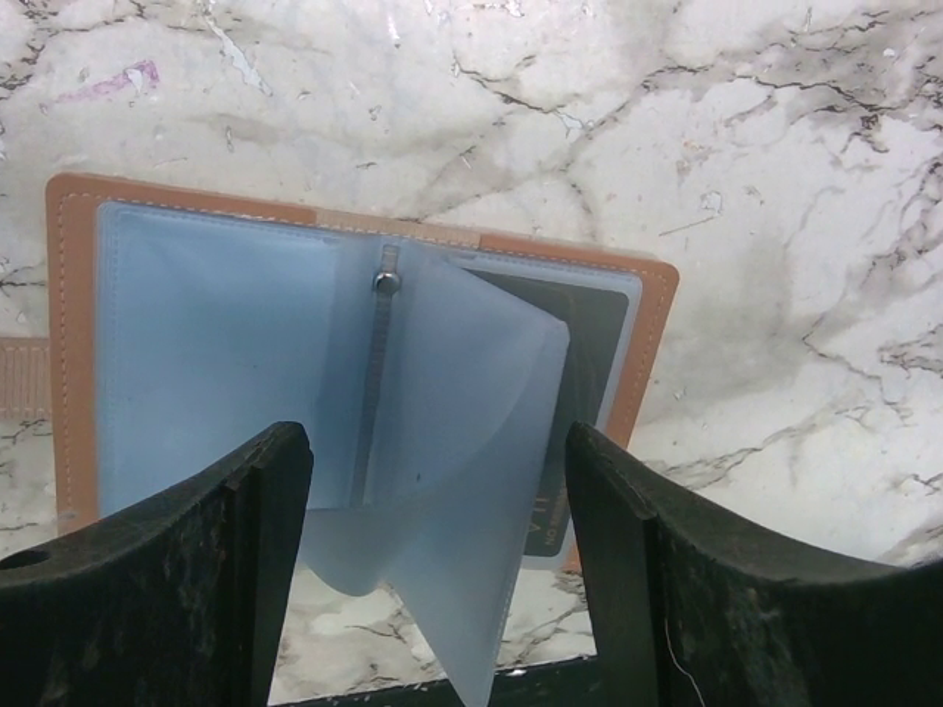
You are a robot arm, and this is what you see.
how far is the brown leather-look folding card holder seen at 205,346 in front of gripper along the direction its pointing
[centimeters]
2.2 centimeters.
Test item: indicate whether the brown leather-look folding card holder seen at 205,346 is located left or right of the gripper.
Left.
